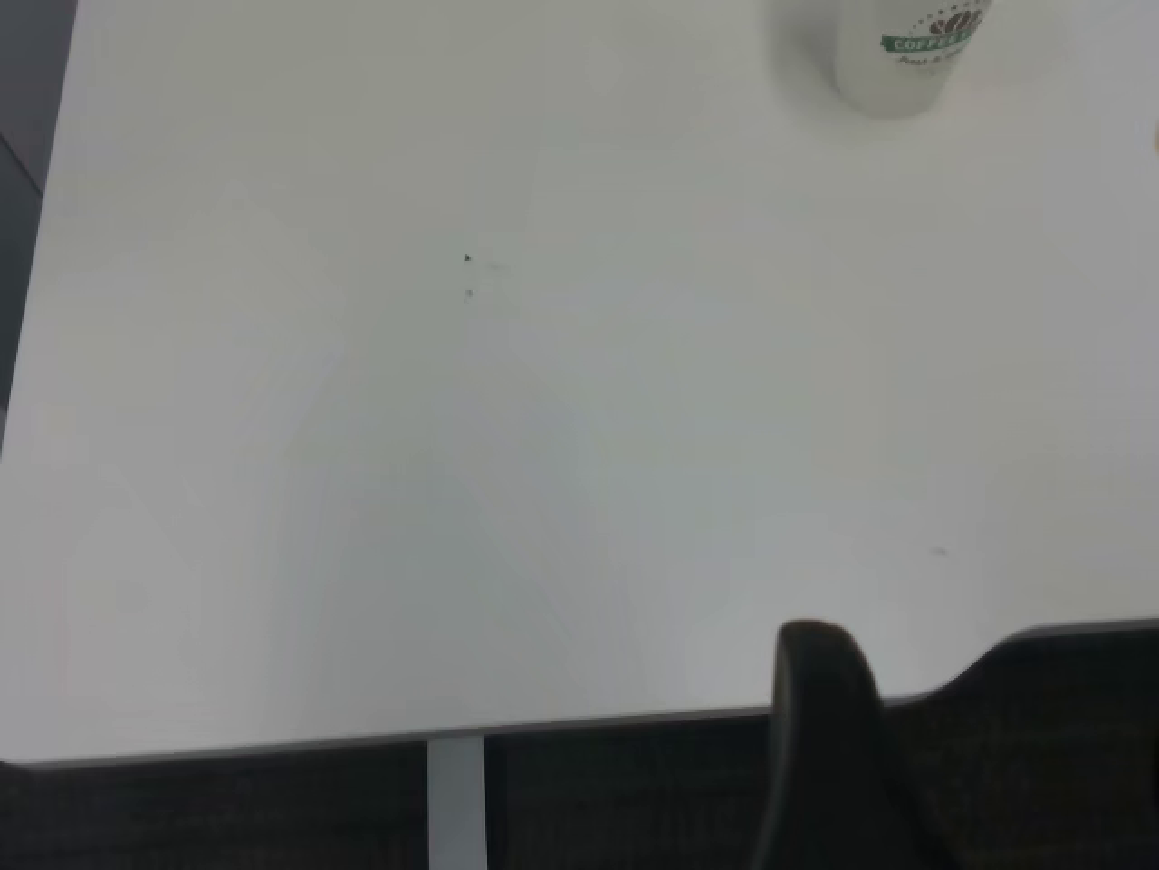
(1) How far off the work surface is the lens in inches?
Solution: It's 18.5 inches up.
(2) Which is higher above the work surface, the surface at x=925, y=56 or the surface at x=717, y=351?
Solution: The surface at x=925, y=56 is higher.
